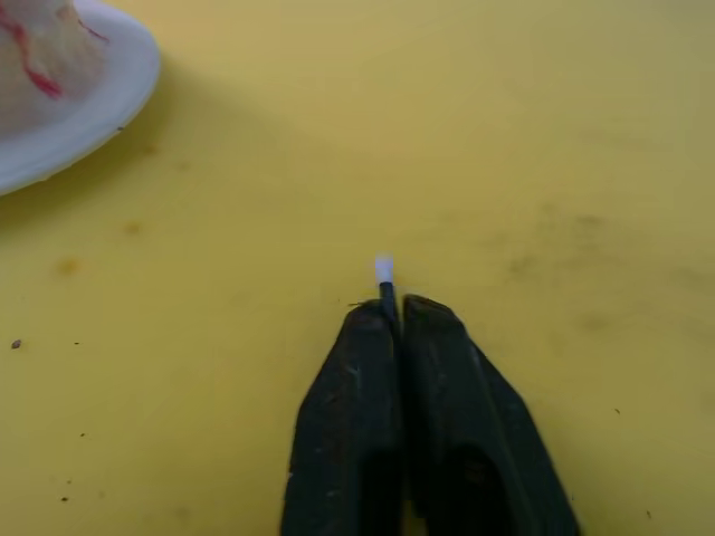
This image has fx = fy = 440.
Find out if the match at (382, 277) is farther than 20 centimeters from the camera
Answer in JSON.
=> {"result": false}
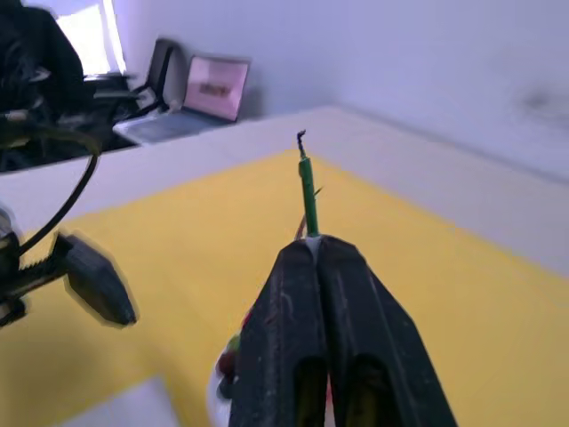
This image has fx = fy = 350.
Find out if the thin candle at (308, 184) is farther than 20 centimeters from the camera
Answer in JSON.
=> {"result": false}
